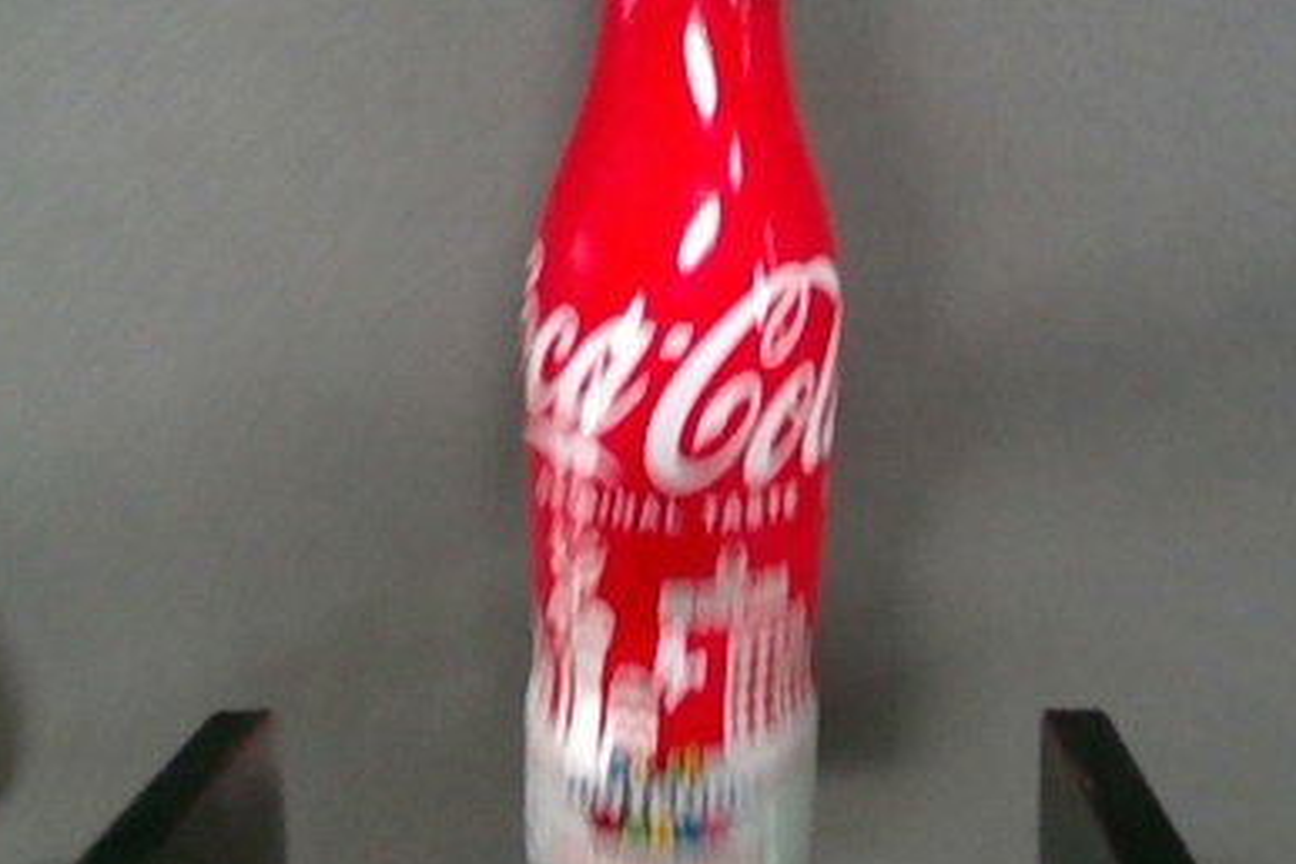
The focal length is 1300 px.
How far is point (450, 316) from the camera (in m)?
0.234
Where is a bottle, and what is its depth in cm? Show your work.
Pixel: (681, 316)
Endpoints: (524, 371), (835, 371)
Size in the image = 835 - 524 = 311 px
Actual size ≈ 4.7 cm
Depth = focal length · actual size / size in the image = 1300 · 4.7 / 311 = 19.6 cm
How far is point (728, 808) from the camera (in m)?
0.200
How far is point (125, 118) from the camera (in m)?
0.228
